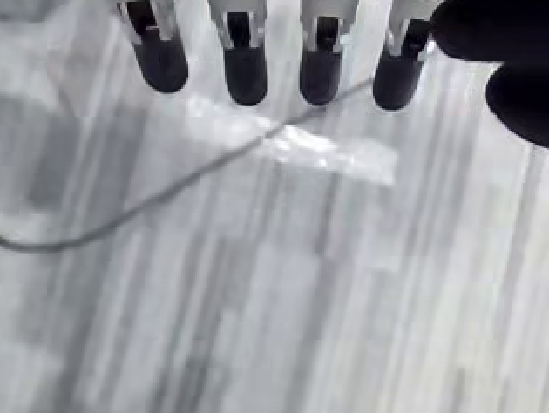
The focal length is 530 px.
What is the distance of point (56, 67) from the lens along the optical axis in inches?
23.84

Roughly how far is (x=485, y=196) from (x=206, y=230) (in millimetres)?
355

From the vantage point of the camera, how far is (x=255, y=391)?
0.62 m

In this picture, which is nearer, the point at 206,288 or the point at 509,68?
the point at 509,68

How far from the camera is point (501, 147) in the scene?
67.6 cm

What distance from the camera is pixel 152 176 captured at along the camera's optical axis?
614 millimetres

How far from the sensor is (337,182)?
2.108ft

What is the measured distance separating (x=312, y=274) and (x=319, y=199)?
91mm

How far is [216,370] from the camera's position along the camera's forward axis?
616 millimetres

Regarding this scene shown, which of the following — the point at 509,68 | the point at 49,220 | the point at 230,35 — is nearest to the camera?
the point at 509,68

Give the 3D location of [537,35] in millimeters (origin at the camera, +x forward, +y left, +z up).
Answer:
(66, -33, 21)

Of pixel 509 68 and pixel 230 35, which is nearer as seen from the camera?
pixel 509 68

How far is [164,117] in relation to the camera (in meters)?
0.62

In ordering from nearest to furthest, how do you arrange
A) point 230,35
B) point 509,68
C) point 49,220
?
point 509,68
point 230,35
point 49,220

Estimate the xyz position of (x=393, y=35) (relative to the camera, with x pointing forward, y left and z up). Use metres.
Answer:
(0.184, -0.041, 0.059)

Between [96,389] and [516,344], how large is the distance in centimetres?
51.9

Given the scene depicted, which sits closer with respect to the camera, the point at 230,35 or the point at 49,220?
the point at 230,35

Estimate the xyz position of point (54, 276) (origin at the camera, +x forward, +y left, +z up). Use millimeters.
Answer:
(595, 245, -78)

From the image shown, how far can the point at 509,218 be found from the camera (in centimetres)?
67.5

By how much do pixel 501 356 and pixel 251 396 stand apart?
0.32 m

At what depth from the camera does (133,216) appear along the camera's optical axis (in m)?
0.61

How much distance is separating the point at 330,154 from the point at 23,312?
39.3 cm

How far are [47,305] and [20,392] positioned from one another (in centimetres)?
9.8
